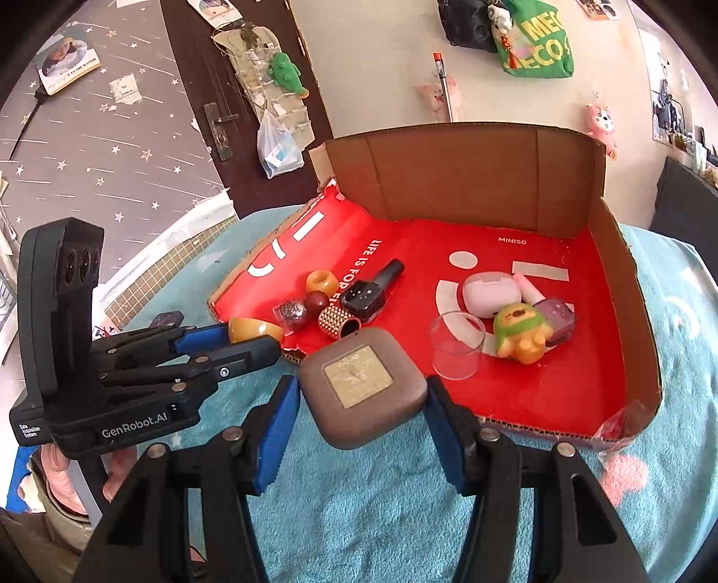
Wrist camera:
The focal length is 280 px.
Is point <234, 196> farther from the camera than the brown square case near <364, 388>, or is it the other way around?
point <234, 196>
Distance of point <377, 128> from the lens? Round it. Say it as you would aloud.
one hundred twenty-three centimetres
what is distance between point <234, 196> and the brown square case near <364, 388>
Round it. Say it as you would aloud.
one hundred eight centimetres
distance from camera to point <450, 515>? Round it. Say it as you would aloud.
twelve centimetres
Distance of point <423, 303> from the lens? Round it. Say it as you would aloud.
twenty-five centimetres
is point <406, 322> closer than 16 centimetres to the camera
no
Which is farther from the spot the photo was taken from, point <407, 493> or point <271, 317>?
point <271, 317>
